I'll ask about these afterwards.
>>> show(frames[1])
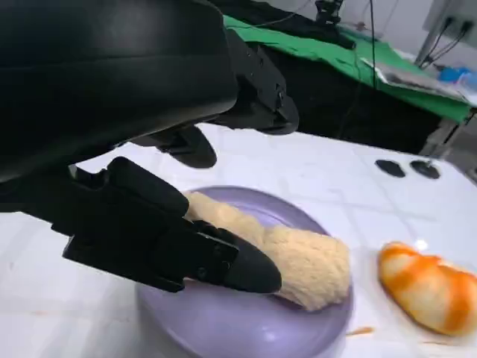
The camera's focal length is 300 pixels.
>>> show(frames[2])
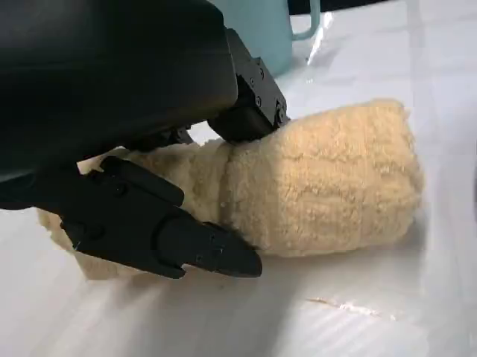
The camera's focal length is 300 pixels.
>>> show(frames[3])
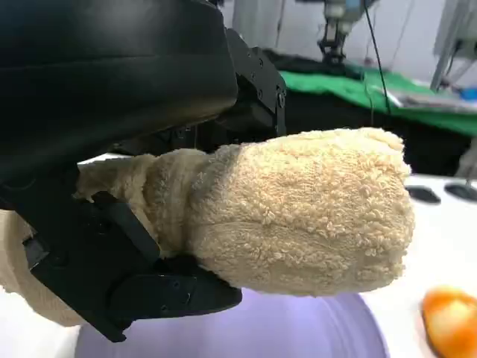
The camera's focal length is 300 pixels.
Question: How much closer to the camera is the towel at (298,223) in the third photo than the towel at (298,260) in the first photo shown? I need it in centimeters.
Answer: 15.1 cm

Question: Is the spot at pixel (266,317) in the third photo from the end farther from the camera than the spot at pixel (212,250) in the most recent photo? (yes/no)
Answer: yes

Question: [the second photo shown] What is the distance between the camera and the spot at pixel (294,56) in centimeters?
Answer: 31.7 cm

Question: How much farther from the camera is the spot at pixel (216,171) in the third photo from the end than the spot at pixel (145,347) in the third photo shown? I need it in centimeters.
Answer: 21.8 cm

